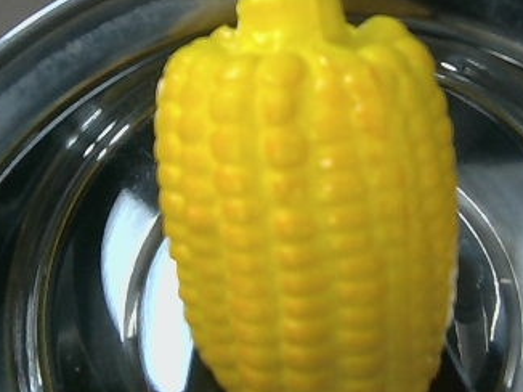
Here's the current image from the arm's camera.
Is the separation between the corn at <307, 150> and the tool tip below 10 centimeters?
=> Yep
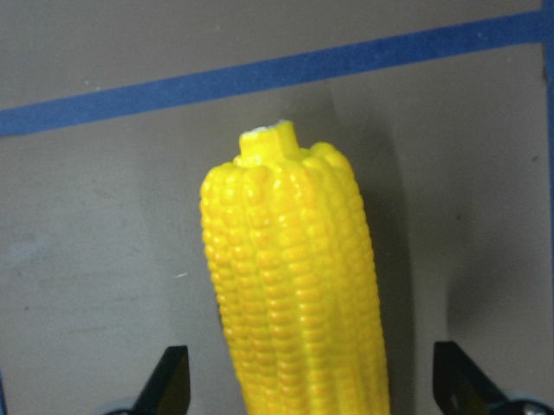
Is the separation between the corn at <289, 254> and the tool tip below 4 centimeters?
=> Nope
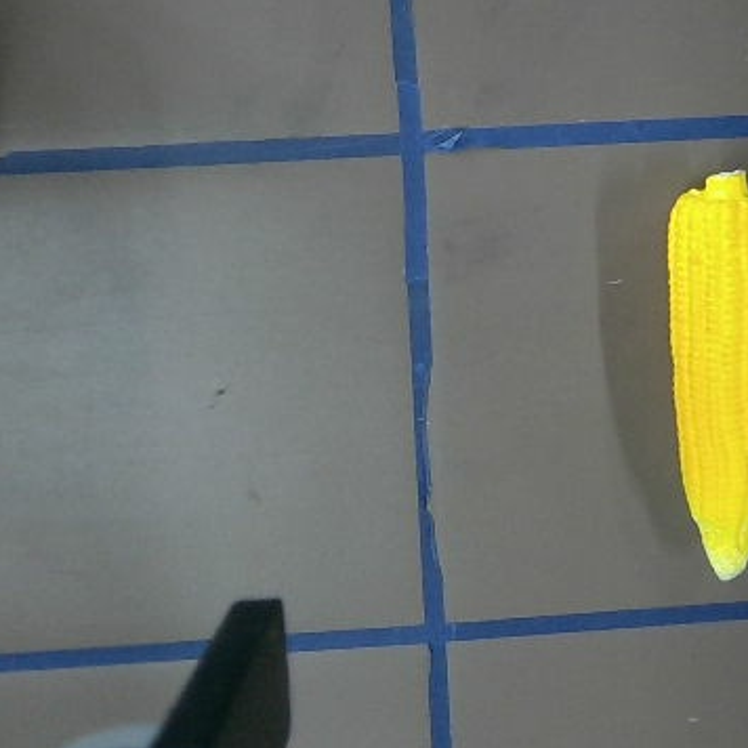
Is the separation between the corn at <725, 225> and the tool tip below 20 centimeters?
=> Nope
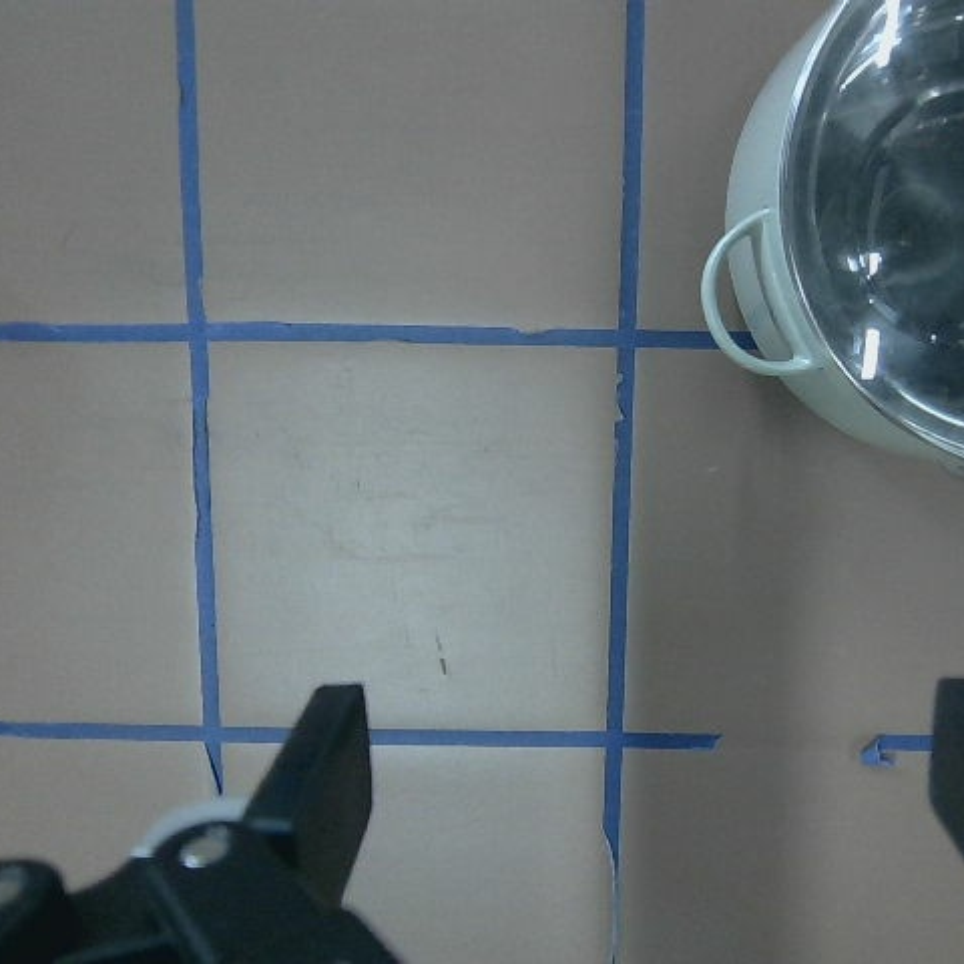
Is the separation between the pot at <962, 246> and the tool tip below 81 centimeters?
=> Yep
